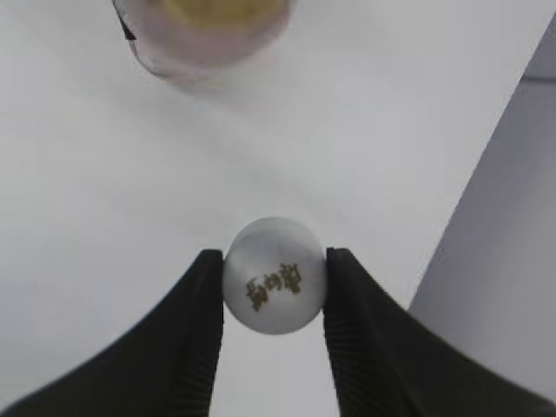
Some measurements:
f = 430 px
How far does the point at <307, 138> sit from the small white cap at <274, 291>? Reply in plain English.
distance from the small white cap at <274, 291> to the point at <307, 138> is roughly 285 mm
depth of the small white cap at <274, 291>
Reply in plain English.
The camera is separated from the small white cap at <274, 291> by 97 mm.
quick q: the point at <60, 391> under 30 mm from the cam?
No.
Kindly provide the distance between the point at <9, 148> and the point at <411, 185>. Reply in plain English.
The point at <9, 148> and the point at <411, 185> are 345 mm apart.
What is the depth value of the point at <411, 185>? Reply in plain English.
The camera is separated from the point at <411, 185> by 433 mm.
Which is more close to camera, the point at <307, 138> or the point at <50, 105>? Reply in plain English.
Of the two, the point at <307, 138> and the point at <50, 105>, the one nearest the camera is the point at <50, 105>.
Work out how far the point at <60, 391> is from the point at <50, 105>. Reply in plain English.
distance from the point at <60, 391> to the point at <50, 105> is roughly 267 mm
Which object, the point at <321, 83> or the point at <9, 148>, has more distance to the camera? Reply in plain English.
Comparing how far the point at <321, 83> and the point at <9, 148> are from the camera, the farther is the point at <321, 83>.
